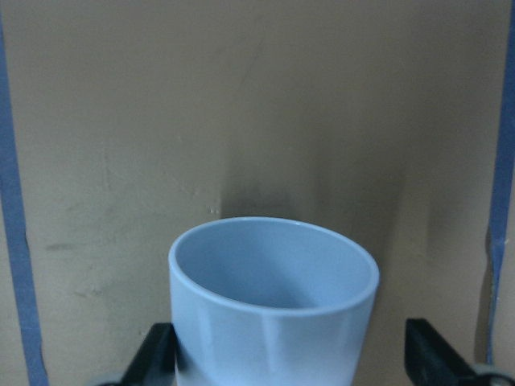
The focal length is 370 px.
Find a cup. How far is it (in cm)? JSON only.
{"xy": [272, 293], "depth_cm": 17.8}
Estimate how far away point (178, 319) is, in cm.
13.5
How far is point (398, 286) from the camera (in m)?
0.195
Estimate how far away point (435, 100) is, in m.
0.177
